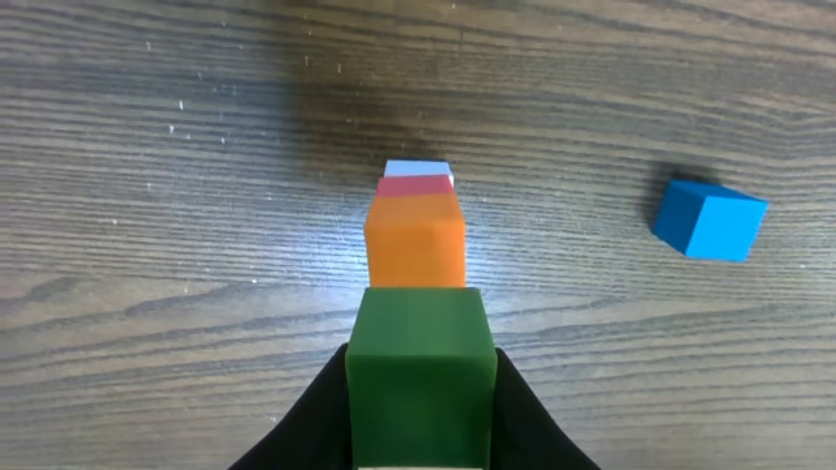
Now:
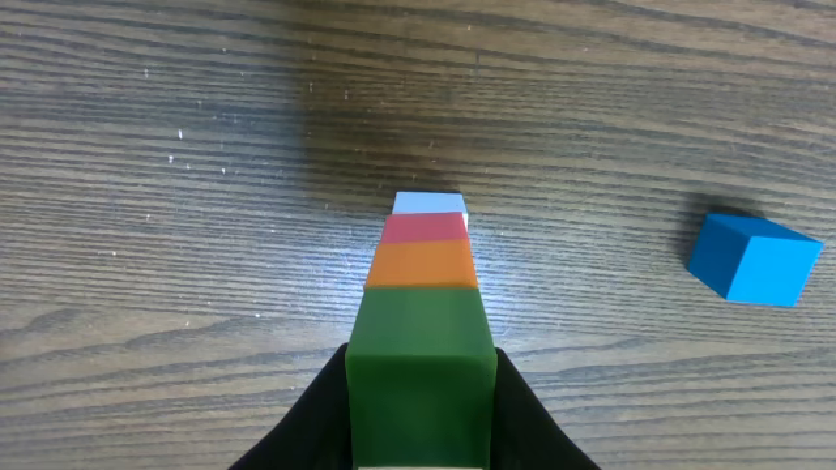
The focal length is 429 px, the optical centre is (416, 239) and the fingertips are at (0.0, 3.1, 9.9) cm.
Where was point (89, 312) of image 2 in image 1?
[89, 281]
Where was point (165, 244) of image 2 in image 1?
[165, 213]
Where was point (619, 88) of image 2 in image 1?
[590, 63]
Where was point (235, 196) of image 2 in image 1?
[234, 165]
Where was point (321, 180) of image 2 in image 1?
[316, 150]
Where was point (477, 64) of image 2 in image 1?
[461, 40]
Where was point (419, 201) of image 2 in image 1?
[408, 169]
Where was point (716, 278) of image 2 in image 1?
[677, 238]
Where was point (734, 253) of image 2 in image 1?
[693, 215]
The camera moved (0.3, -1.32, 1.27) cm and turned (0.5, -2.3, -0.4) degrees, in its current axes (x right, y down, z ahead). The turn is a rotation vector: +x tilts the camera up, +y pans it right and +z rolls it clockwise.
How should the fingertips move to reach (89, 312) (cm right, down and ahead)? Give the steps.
Same point in image 1: (89, 281)
Lens distortion: small
Without the rotation = (89, 281) rotated by (-0.5, 2.3, 0.4) degrees = (115, 281)
Disparity in y = 281 - 312 = -31 px
Pixels from centre = 281 - 239 = 42 px
Depth = (focal length * move down - pixels from centre * move ahead) / disparity = (429 * (-1.32) - 42 * 1.27) / (-31) = (-566.28 - 53.34) / (-31) = -619.62 / (-31) = 20.0 cm
Right of the camera: about -15.4 cm
Down from the camera: about 3.4 cm
From the fingertips = (right, down, depth) - fingertips = (-15.4, 3.4, 20.0) - (0.0, 3.1, 9.9) = (-15.4, 0.3, 10.1) cm
Would closing now pinch that exact spot? no
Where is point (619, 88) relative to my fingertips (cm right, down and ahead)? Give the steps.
Same point in image 1: (590, 63)
Lens distortion: small
Without the rotation = (590, 63) rotated by (-0.5, 2.3, 0.4) degrees = (611, 66)
Disparity in y = 66 - 88 = -22 px
Pixels from centre = 66 - 239 = -173 px
Depth = (focal length * move down - pixels from centre * move ahead) / disparity = (429 * (-1.32) - (-173) * 1.27) / (-22) = (-566.28 - (-219.71)) / (-22) = -346.57 / (-22) = 15.8 cm
Right of the camera = (x - centre x) * depth / focal length = (619 - 416) * 15.8 / 429 = 7.5 cm
Down from the camera = (y - centre y) * depth / focal length = (88 - 239) * 15.8 / 429 = -5.6 cm
From the fingertips = (right, down, depth) - fingertips = (7.5, -5.6, 15.8) - (0.0, 3.1, 9.9) = (7.5, -8.7, 5.9) cm
Would closing now pinch that exact spot? no
